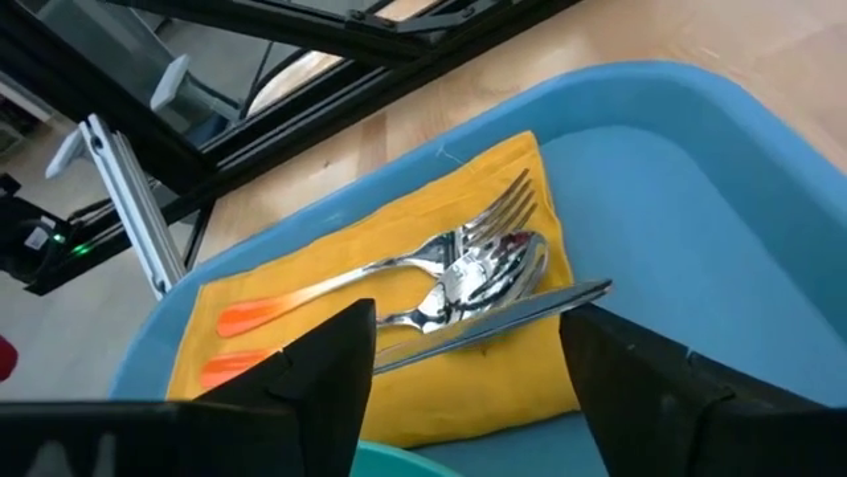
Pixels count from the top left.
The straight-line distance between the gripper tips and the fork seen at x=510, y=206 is 8 cm.
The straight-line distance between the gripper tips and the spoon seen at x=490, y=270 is 6 cm.
